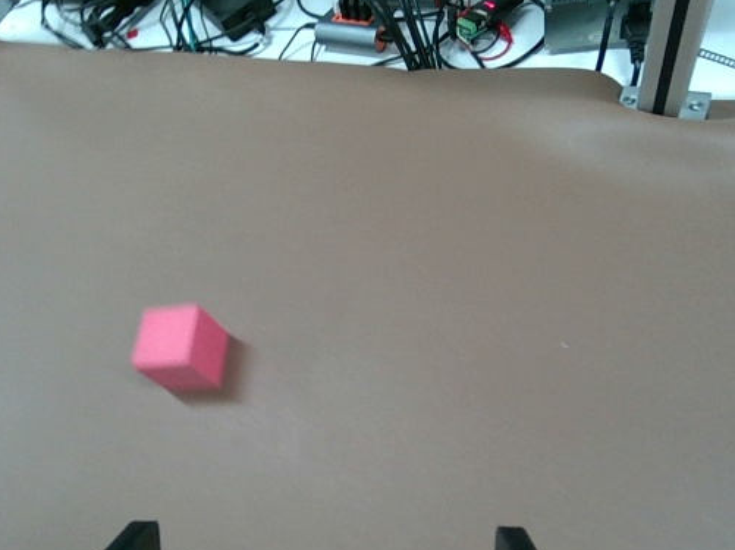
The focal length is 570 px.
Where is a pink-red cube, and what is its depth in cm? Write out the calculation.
Location: (181, 343)
Edge pixels: (134, 347), (226, 347)
Size in the image = 226 - 134 = 92 px
True size: about 8.5 cm
Distance from the camera = focal length * true size / size in the image = 570 * 8.5 / 92 = 52.7 cm
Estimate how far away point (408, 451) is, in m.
0.47
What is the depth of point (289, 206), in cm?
62.8
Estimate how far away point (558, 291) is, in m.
0.49
